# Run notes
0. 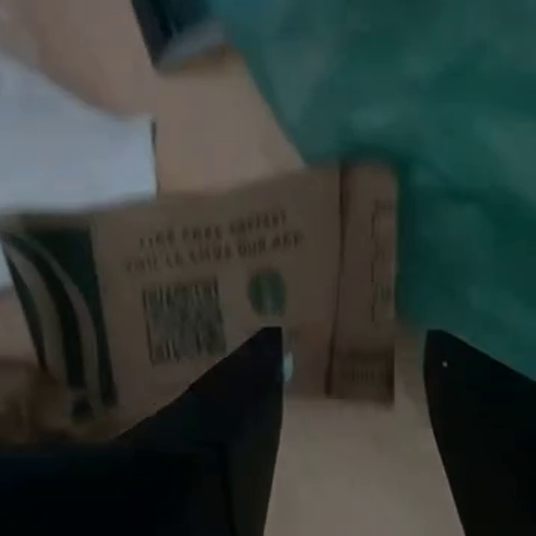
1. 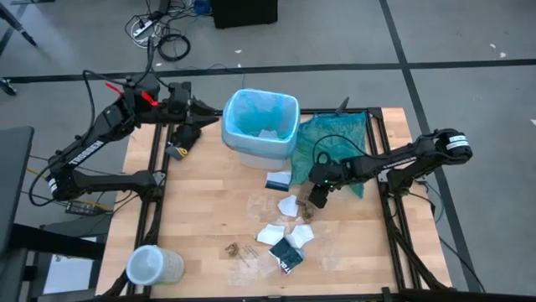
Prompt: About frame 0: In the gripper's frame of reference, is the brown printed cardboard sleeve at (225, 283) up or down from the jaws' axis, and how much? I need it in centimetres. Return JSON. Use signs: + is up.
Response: {"up_cm": 0.5}

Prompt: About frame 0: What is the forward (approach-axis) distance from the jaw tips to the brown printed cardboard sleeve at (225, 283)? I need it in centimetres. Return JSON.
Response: {"value_cm": 2.8}

